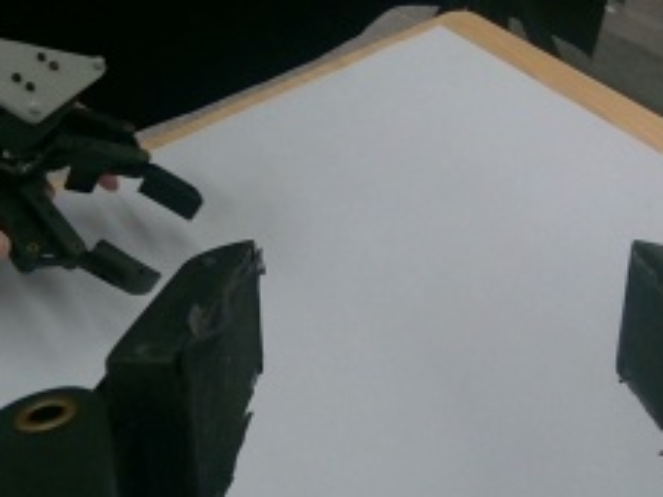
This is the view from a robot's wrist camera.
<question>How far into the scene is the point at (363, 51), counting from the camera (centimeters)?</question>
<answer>59.7</answer>
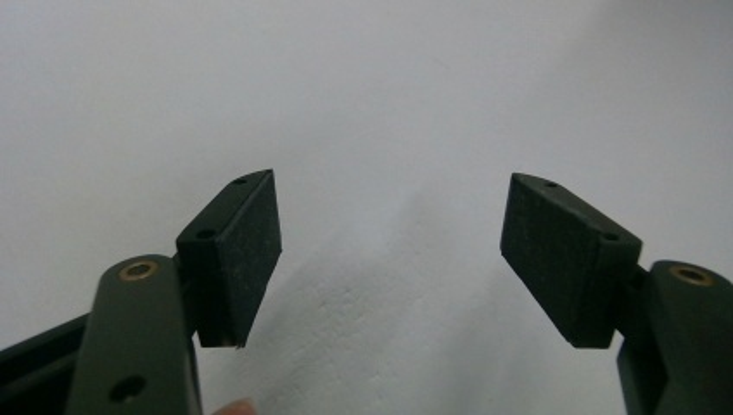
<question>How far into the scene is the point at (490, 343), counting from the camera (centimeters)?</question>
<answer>12.1</answer>
